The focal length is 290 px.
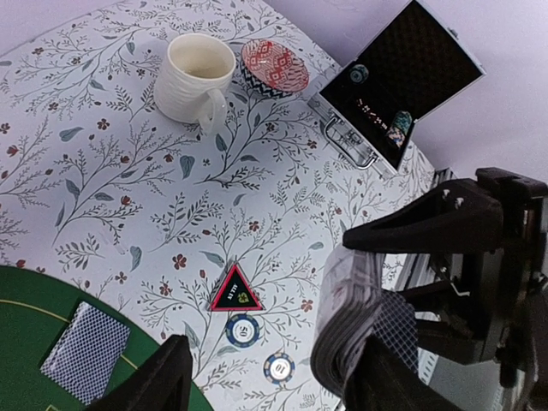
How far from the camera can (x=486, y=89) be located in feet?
1.551

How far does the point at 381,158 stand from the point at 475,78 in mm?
267

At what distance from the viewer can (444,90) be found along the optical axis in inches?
19.84

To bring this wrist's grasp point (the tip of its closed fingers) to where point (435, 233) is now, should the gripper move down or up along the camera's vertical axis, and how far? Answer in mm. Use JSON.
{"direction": "up", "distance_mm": 38}

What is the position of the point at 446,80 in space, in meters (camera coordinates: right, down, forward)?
(0.356, -0.247, 0.487)

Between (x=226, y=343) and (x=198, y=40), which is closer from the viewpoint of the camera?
(x=226, y=343)

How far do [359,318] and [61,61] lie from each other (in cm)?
47.7

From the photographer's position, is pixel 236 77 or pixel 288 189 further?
pixel 236 77

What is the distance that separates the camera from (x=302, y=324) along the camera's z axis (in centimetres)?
34.5

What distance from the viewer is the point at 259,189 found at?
0.389m

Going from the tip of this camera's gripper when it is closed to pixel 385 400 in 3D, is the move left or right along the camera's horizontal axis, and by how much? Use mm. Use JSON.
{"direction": "right", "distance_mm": 31}

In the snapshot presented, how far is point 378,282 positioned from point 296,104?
432mm

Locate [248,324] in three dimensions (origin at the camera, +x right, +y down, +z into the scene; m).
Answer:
(-0.026, 0.140, 0.314)

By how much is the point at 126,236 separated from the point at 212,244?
100mm

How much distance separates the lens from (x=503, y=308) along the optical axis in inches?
4.08

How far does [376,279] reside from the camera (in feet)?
0.331

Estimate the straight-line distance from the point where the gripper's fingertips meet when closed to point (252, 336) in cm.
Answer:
24.0

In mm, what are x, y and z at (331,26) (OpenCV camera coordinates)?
(143, -419, 600)

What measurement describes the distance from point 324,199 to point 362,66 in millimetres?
339

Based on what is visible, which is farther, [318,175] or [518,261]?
[318,175]

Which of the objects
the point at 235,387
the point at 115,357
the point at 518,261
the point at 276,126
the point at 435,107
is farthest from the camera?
the point at 435,107

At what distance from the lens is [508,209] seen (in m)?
0.107

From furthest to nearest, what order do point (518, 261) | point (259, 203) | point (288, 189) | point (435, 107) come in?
1. point (435, 107)
2. point (288, 189)
3. point (259, 203)
4. point (518, 261)

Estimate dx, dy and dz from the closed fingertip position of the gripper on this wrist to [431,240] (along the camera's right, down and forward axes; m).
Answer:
(0.071, -0.035, 0.023)

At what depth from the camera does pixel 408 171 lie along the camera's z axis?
0.562m

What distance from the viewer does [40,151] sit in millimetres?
272

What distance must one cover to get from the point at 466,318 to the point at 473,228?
0.061 meters
